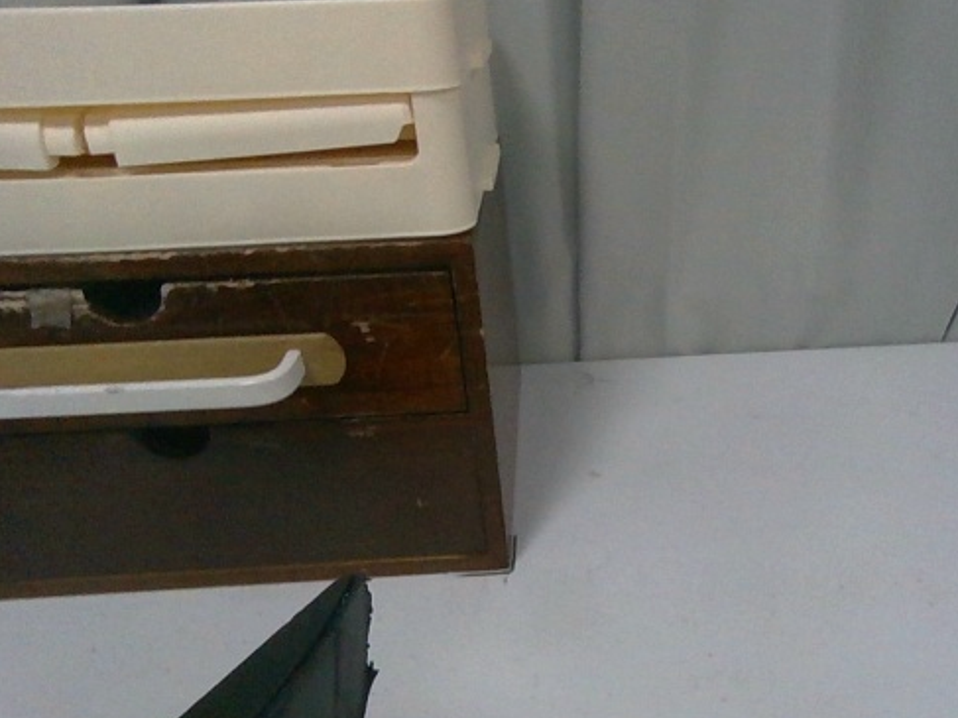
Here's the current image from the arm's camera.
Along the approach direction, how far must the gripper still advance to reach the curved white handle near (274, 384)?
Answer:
10.1 in
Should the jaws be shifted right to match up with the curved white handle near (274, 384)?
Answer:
No
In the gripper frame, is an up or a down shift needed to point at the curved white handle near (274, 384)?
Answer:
Down
